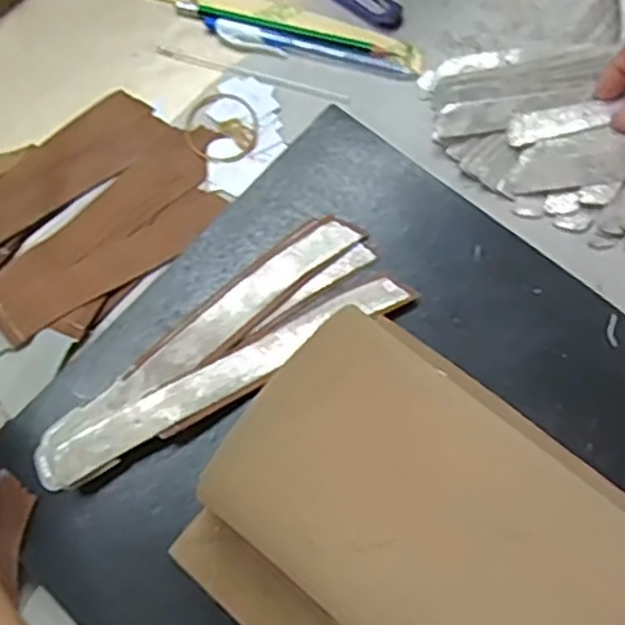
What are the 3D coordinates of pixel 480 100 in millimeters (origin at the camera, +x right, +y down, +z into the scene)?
(98, -125, 446)

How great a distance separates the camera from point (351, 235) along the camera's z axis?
0.416 m

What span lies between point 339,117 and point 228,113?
7.1 centimetres

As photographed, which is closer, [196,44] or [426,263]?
[426,263]

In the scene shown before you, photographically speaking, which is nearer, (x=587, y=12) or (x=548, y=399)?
(x=548, y=399)

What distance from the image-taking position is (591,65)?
0.454 meters

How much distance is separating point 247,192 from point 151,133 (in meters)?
0.081

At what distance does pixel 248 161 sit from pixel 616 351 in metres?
0.232

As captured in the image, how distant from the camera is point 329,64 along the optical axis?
470 mm

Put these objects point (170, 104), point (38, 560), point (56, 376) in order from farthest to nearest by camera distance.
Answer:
point (170, 104) → point (56, 376) → point (38, 560)

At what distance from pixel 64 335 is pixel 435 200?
0.727 ft

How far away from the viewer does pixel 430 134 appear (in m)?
0.461

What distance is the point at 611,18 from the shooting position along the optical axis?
18.51 inches

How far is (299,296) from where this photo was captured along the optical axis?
407mm

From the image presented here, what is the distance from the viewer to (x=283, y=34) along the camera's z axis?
473mm

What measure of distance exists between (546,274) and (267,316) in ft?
0.501

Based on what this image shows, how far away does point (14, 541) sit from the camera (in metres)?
0.374

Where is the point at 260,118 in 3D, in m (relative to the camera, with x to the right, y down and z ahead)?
(-0.032, -0.119, 0.460)

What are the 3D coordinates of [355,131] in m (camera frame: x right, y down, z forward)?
(0.025, -0.106, 0.442)

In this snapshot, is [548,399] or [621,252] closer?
[548,399]

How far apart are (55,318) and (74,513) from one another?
0.359 feet

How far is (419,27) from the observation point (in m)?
0.482

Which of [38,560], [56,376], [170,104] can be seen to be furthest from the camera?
[170,104]
